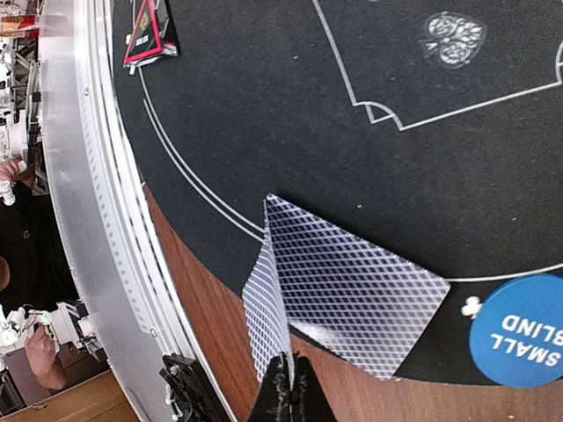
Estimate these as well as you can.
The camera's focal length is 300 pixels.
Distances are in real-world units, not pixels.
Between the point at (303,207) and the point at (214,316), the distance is 12.0 centimetres.
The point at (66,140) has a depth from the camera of 37.5 centimetres.
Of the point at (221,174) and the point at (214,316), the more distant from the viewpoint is the point at (214,316).
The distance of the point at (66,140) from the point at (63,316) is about 63.6 centimetres.
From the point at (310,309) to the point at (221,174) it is 8.3 centimetres.
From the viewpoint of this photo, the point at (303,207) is 12.8 centimetres away.
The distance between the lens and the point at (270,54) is 12.0 centimetres.
